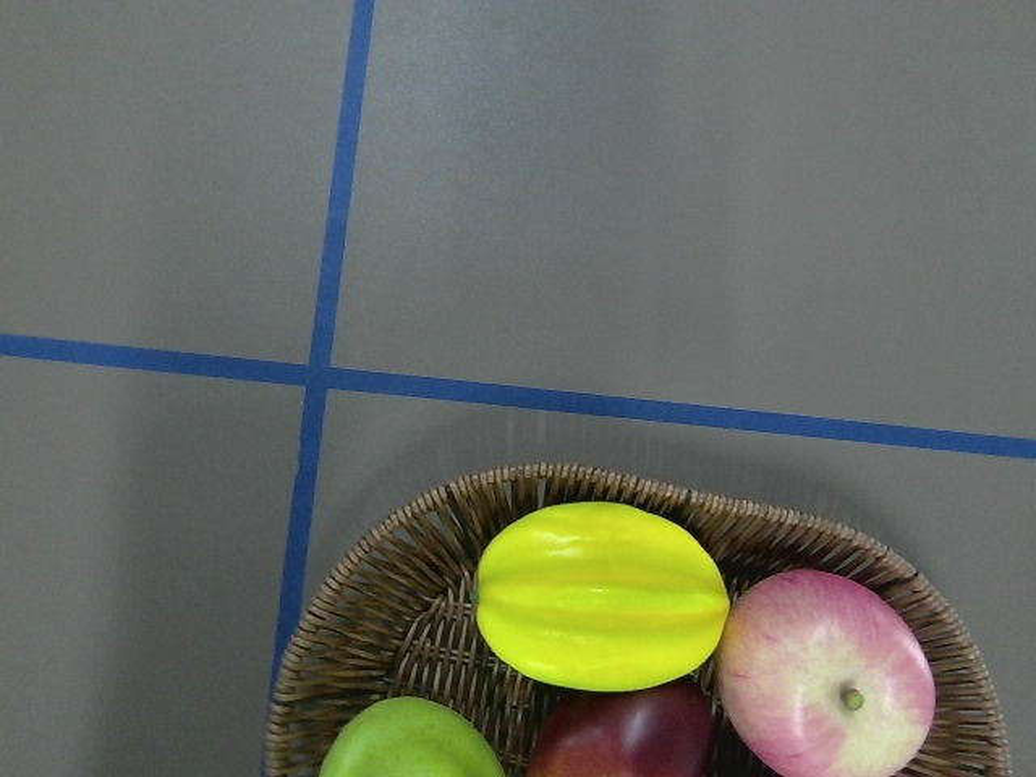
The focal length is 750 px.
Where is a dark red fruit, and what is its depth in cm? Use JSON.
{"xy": [622, 738], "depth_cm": 28.9}
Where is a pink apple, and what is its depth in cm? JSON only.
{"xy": [824, 672], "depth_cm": 27.8}
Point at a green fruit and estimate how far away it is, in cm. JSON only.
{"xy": [408, 745], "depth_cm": 27.9}
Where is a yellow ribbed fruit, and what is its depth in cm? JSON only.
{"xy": [599, 593], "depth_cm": 28.8}
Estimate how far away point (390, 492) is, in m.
0.352
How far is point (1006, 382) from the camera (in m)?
0.380
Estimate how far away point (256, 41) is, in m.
0.364
